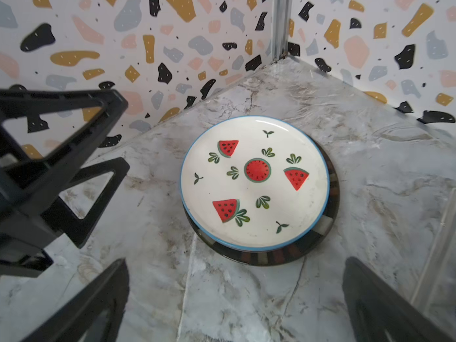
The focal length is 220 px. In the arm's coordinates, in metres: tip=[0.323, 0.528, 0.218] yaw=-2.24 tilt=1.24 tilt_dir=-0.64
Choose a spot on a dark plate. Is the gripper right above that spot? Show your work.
Dark plate: pixel (316, 239)
Where the gripper would land: (249, 330)
Offset right in the image ≈ 0.085 m
Offset up in the image ≈ 0.078 m
Image right, in the arm's axes = (cos(yaw), sin(yaw)) = (cos(-2.24), sin(-2.24)) = (-0.620, -0.784)
Image up, in the arm's axes = (-sin(yaw), cos(yaw)) = (0.784, -0.620)
Move = offset right * image right + offset up * image up = 0.085 * (-0.620, -0.784) + 0.078 * (0.784, -0.620) = (0.008, -0.115) m
Target = tip + move = (0.323, 0.528) + (0.008, -0.115) = (0.331, 0.413) m
Distance to move = sqrt(0.008^2 + (-0.115)^2) = 0.115 m
Lined up (within 0.02 m)? 0.115 >= 0.02, so no
